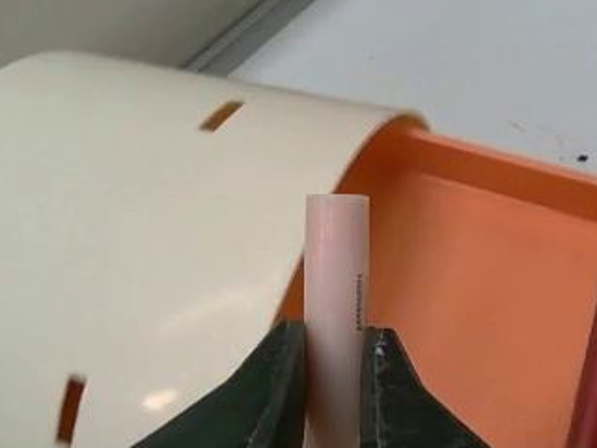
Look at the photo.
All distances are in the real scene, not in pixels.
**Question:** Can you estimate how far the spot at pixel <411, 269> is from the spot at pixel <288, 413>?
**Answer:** 7.7 inches

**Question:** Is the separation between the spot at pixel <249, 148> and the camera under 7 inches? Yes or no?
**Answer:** No

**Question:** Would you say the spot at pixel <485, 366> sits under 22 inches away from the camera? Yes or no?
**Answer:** Yes

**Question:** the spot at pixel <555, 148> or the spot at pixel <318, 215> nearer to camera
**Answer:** The spot at pixel <318, 215>

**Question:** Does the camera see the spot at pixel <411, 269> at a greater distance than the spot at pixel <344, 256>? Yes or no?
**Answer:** Yes

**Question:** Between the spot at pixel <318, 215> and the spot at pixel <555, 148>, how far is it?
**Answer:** 15.7 inches

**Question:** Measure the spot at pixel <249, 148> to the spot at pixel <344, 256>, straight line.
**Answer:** 4.6 inches

